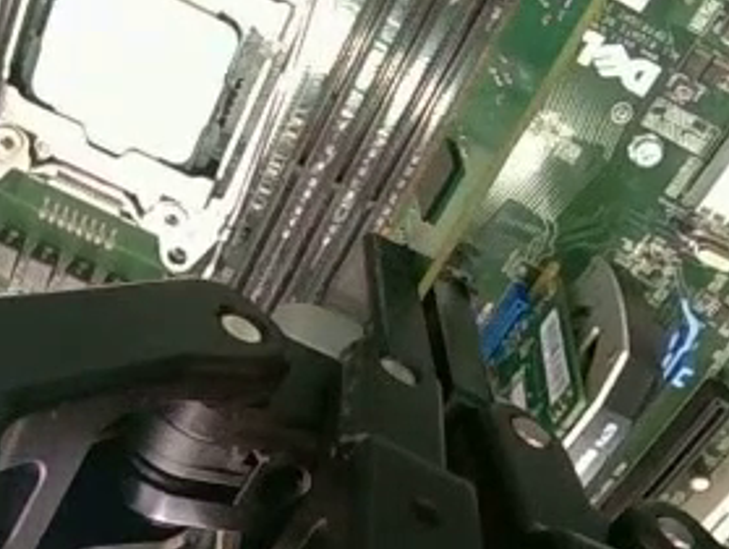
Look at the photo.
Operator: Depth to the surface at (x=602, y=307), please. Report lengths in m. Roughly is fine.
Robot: about 0.23 m
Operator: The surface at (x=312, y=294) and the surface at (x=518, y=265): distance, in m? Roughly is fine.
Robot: about 0.06 m
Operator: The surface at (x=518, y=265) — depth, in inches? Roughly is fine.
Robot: about 11 in
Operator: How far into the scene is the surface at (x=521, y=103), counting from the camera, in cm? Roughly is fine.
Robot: about 26 cm
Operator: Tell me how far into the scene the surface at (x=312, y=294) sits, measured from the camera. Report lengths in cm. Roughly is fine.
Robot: about 28 cm
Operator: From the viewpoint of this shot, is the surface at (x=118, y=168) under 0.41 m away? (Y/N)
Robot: Y
